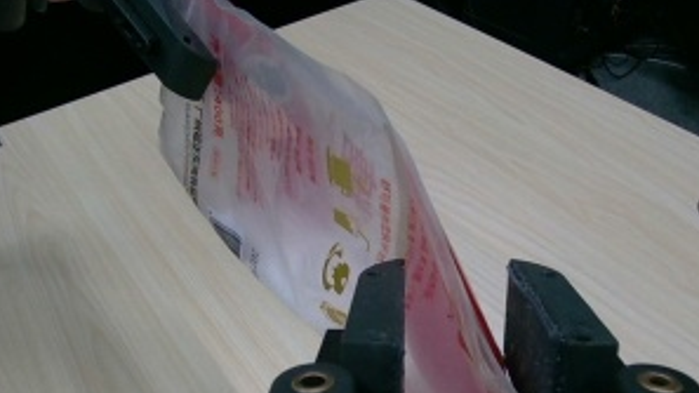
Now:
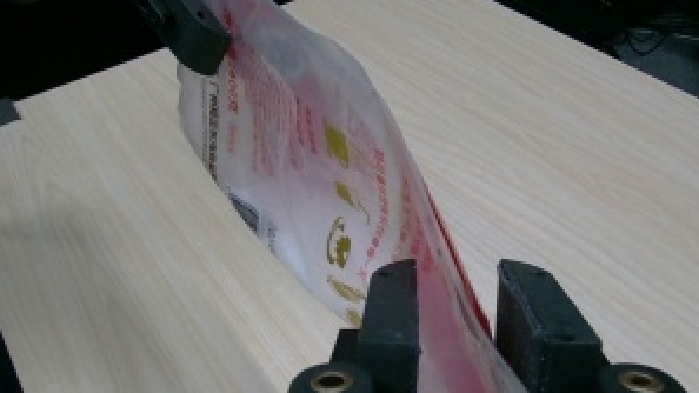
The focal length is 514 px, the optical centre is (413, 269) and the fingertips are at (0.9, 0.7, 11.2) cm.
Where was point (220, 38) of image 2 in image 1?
[206, 63]
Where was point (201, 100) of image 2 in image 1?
[184, 123]
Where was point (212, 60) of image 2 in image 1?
[198, 84]
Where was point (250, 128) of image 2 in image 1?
[235, 153]
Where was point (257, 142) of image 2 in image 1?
[242, 167]
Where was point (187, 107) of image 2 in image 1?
[169, 130]
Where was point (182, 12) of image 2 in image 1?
[168, 38]
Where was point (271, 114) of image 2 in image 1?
[262, 140]
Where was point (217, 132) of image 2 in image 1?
[199, 157]
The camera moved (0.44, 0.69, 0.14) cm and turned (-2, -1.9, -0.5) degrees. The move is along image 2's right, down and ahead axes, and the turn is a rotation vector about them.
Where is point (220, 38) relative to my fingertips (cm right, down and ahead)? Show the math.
In image 1: (206, 63)
Lens distortion: small
With the camera's turn undone = (206, 63) rotated by (2, 1.9, 0.5) degrees = (225, 43)
Parallax in x = 225 - 220 = 5 px, too small to triangulate
Depth ≈ 18.0 cm
Right of the camera = (x - centre x) · depth / focal length = (220 - 413) · 18.0 / 514 = -6.8 cm
Down from the camera = (y - centre y) · depth / focal length = (38 - 269) · 18.0 / 514 = -8.1 cm
Offset = (right, down, depth) - fingertips = (-6.8, -8.1, 18.0) - (0.9, 0.7, 11.2) = (-7.7, -8.8, 6.8) cm
Between the fingers? no
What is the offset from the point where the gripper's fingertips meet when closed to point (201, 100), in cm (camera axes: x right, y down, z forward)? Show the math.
In image 1: (184, 123)
Lens distortion: small
With the camera's turn undone = (184, 123) rotated by (2, 1.9, 0.5) degrees = (203, 104)
Parallax in y = 104 - 100 = 4 px, too small to triangulate
Depth ≈ 20.4 cm
Right of the camera = (x - centre x) · depth / focal length = (201 - 413) · 20.4 / 514 = -8.4 cm
Down from the camera = (y - centre y) · depth / focal length = (100 - 269) · 20.4 / 514 = -6.7 cm
Offset = (right, down, depth) - fingertips = (-8.4, -6.7, 20.4) - (0.9, 0.7, 11.2) = (-9.3, -7.4, 9.2) cm
Between the fingers? no
